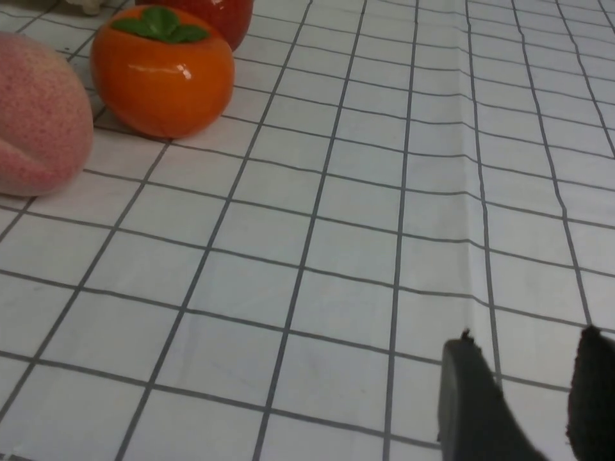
Given the surface at column 127, row 176 and the surface at column 521, row 90, the farther one from the lens is the surface at column 521, row 90.
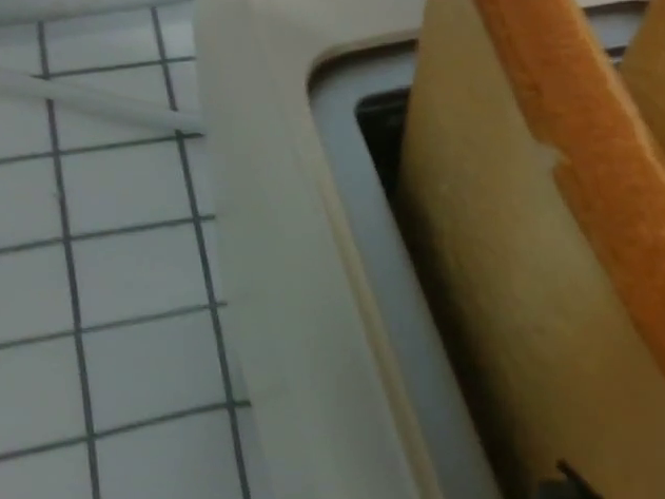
Given the surface at column 181, row 164 and the surface at column 486, row 352, the farther one from the lens is the surface at column 181, row 164.
